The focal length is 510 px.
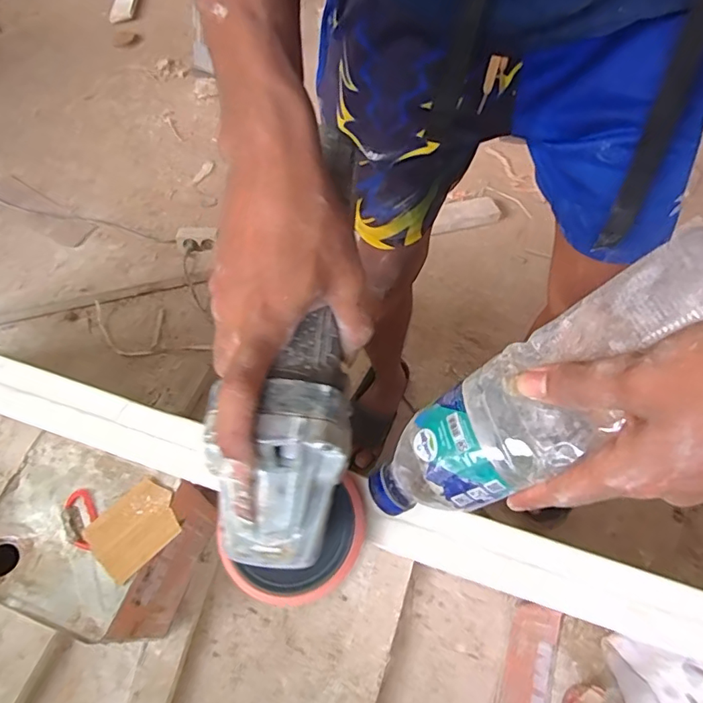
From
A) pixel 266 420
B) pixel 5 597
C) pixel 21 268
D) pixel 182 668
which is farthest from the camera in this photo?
pixel 21 268

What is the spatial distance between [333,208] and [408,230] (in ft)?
1.335

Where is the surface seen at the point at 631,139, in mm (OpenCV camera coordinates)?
(262, -199, 480)

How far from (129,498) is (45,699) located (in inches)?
17.29

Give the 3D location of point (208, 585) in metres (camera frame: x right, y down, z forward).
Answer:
(-0.259, 0.424, 0.931)

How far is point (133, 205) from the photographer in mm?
1398

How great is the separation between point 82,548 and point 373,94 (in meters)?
0.685

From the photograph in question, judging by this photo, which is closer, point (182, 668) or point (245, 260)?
point (245, 260)

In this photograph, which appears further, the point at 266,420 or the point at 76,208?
the point at 76,208

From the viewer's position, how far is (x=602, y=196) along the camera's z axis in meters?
0.515

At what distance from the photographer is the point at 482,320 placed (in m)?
1.187

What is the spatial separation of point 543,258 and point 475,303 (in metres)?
0.212

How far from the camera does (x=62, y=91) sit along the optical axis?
1.649 m

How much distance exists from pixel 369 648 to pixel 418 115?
2.687 feet

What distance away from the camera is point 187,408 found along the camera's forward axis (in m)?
1.077

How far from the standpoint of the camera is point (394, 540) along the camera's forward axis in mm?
324

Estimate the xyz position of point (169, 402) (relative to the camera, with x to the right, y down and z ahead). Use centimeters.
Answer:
(-38.4, 10.8, 108.2)

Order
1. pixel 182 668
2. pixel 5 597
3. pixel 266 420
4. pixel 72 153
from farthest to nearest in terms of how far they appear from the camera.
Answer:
pixel 72 153
pixel 182 668
pixel 5 597
pixel 266 420

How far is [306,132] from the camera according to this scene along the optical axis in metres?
0.245

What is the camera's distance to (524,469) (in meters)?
0.241

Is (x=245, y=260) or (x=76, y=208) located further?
(x=76, y=208)

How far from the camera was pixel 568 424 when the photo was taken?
0.235m

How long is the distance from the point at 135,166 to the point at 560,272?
4.204 ft
